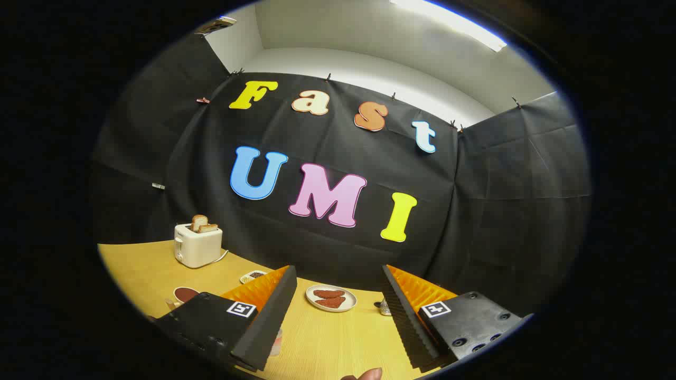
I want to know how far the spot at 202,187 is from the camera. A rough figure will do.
I'd say 83 cm.
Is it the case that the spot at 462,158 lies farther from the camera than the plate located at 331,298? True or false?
true
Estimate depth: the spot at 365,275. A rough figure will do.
The camera is 81 cm from the spot at 365,275.
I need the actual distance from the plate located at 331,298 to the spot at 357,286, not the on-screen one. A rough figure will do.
Close to 31 cm.
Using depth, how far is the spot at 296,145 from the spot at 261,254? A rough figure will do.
approx 70 cm
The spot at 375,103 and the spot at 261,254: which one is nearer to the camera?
the spot at 261,254
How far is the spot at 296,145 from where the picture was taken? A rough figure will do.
Depth: 88 cm.
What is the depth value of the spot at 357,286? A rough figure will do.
I'd say 80 cm.
